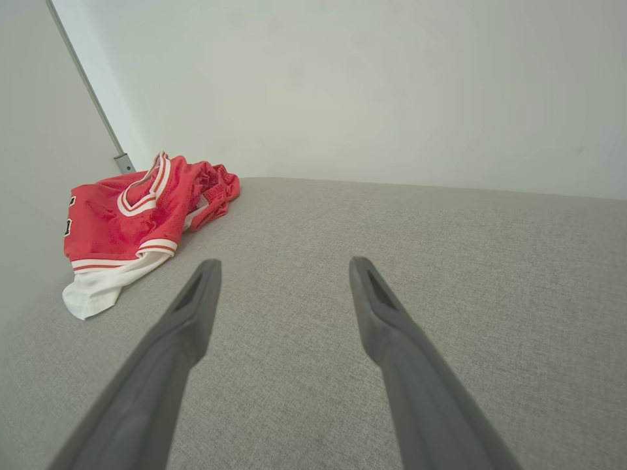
estimated depth of the garment near (132, 221): 0.407 m.
further back: pixel (395, 281) or pixel (194, 408): Pixel (395, 281).
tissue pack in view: No.
camera-to-pixel (347, 348) distance: 0.217 m.
